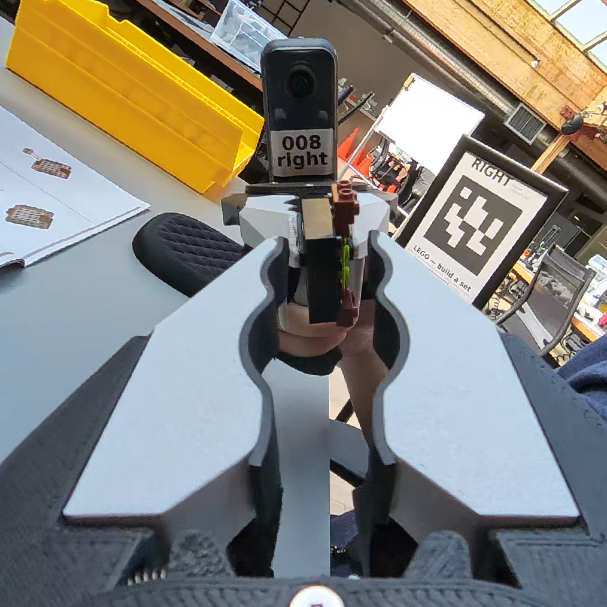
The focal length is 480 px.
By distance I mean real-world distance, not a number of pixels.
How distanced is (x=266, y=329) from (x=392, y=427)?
3.9cm

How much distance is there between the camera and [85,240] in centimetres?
38.7

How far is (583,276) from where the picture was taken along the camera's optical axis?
2269mm

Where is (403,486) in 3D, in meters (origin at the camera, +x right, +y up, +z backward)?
(0.015, -0.026, -0.071)

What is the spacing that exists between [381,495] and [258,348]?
1.53 inches

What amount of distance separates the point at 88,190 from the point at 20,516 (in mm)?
439

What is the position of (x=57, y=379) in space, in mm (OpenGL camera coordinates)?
(-130, -39, -267)

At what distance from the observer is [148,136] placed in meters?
0.60

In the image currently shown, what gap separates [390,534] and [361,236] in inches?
7.13

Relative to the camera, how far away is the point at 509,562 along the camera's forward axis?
5.9cm

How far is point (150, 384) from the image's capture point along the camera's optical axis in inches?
3.38

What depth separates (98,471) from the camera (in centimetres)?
7.2

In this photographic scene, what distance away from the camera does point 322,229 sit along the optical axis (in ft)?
0.50

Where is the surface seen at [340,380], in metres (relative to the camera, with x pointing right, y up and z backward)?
(0.130, -0.255, -1.662)

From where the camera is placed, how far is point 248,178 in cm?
218.2

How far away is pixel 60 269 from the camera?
1.121 feet
